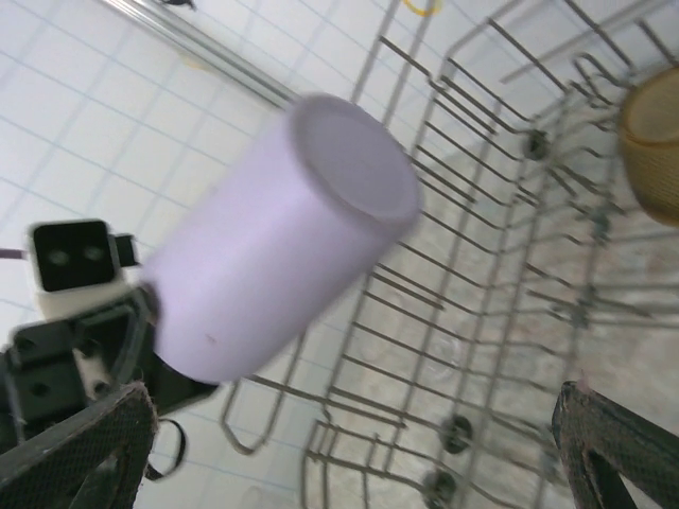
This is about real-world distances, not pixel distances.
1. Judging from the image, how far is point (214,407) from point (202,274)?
55.4 cm
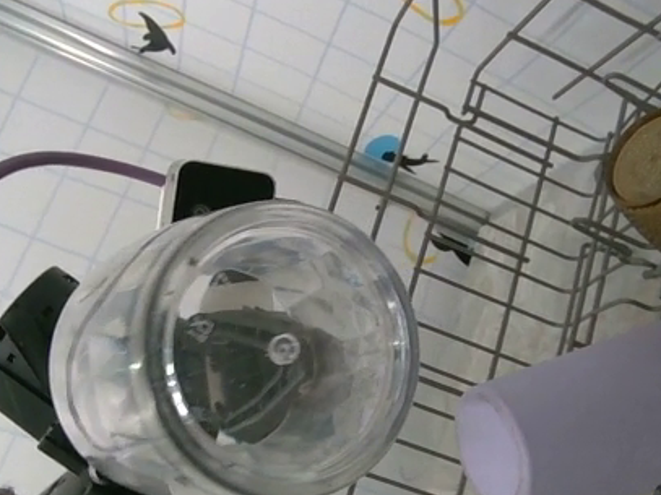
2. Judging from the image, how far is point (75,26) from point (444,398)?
64.3 cm
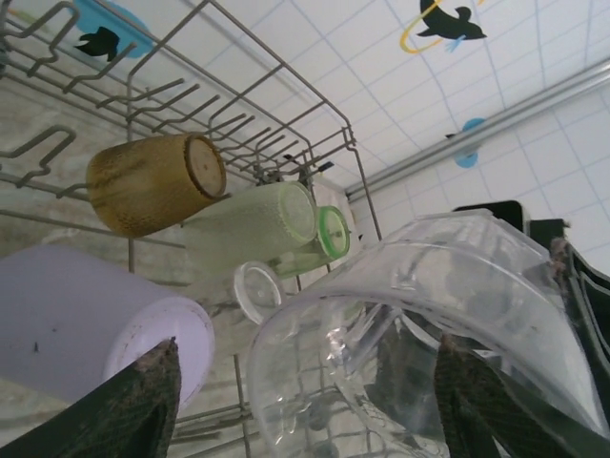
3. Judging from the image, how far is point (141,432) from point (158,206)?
20.5 cm
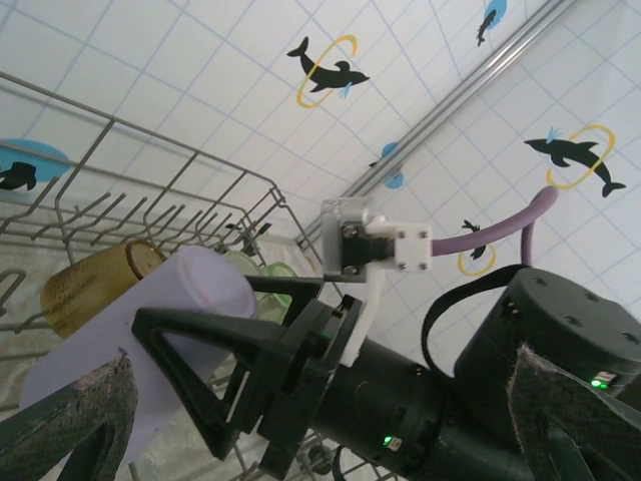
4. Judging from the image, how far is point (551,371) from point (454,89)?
86.9 cm
